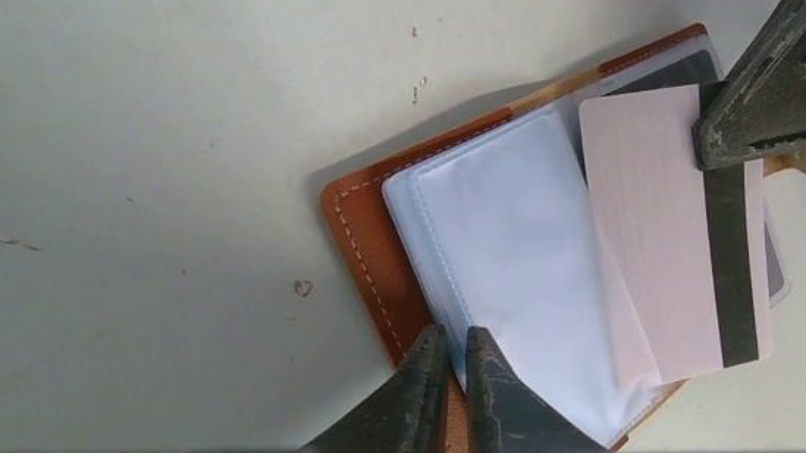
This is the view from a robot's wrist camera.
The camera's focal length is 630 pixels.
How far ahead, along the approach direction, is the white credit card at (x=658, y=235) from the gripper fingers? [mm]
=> 43 mm
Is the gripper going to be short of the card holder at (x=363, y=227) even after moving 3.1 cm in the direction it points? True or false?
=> False
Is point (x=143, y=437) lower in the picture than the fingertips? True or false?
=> True
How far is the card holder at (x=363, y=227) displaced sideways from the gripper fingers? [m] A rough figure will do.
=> 0.02 m left
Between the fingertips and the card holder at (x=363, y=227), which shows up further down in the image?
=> The fingertips
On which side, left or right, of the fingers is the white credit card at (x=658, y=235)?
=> Right
